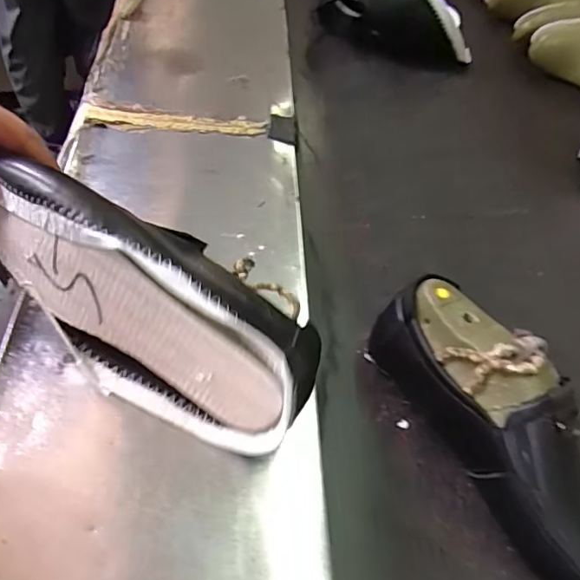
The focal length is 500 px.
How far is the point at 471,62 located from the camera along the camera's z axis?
0.793 metres

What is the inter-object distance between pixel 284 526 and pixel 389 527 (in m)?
0.098

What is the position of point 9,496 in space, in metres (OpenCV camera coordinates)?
(-0.165, 0.121, 0.267)

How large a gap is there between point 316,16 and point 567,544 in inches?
27.96

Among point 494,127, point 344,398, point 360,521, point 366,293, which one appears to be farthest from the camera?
point 494,127

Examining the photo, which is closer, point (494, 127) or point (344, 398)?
point (344, 398)

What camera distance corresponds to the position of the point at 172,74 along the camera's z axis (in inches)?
23.48

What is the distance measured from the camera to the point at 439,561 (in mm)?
345

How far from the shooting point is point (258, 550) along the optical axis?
11.09 inches

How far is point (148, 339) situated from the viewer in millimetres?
293

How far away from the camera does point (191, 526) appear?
28.0 centimetres

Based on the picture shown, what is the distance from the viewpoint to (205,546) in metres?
0.275

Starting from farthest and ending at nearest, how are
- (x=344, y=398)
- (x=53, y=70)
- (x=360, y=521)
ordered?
1. (x=53, y=70)
2. (x=344, y=398)
3. (x=360, y=521)

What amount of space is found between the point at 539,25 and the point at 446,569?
75.2 centimetres

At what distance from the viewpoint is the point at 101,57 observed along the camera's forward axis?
602 mm

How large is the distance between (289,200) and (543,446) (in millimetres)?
284

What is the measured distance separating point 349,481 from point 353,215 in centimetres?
28.0

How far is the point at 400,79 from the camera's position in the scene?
30.16 inches

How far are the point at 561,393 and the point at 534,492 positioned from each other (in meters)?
0.064

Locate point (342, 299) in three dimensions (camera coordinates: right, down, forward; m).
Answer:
(0.044, 0.010, 0.471)

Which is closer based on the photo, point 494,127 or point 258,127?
point 258,127

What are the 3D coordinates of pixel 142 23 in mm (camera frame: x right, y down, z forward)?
(-194, -340, 653)

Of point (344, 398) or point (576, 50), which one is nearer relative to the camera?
point (344, 398)
